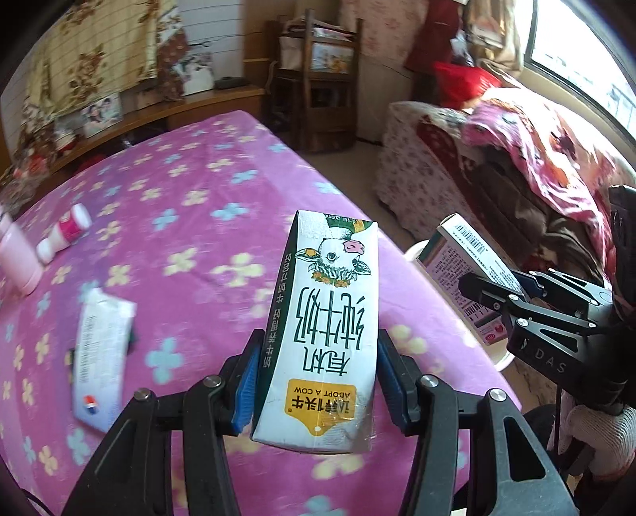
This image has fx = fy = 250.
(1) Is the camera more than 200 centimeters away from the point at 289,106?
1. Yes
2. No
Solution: 2
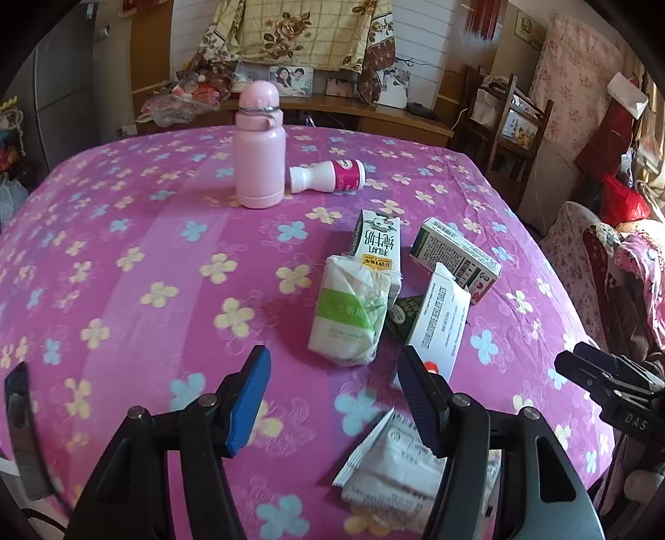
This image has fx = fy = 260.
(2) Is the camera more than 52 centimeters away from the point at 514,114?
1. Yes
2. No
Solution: 1
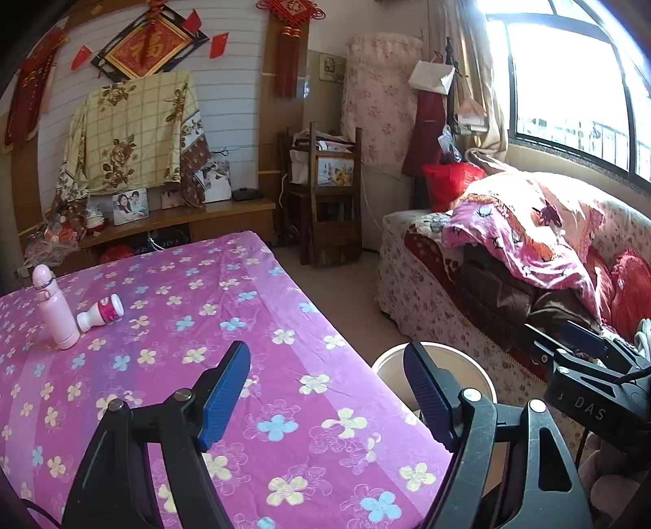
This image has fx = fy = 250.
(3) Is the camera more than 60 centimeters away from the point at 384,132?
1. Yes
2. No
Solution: 1
